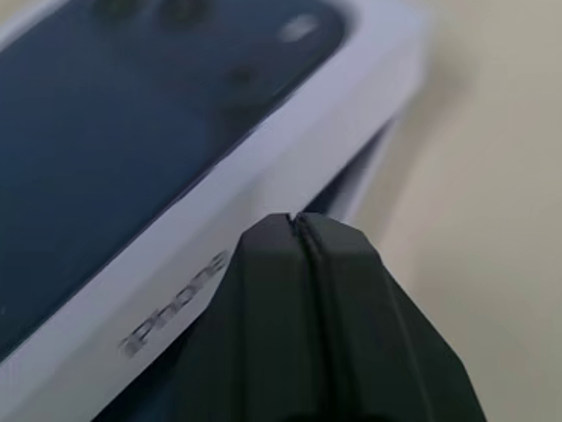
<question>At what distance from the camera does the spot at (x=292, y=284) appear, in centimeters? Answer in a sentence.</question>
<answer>The camera sees the spot at (x=292, y=284) at a depth of 7.1 centimeters.</answer>
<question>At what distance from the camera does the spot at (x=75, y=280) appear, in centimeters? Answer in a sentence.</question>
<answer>The camera sees the spot at (x=75, y=280) at a depth of 10.3 centimeters.</answer>
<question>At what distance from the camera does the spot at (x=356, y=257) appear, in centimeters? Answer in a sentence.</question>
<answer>The camera sees the spot at (x=356, y=257) at a depth of 7.5 centimeters.</answer>
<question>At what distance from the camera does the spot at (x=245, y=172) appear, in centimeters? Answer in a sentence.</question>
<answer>The camera sees the spot at (x=245, y=172) at a depth of 11.9 centimeters.</answer>
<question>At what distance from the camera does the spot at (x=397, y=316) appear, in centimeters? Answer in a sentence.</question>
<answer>The camera sees the spot at (x=397, y=316) at a depth of 6.8 centimeters.</answer>
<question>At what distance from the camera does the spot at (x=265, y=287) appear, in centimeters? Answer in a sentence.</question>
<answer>The camera sees the spot at (x=265, y=287) at a depth of 6.9 centimeters.</answer>
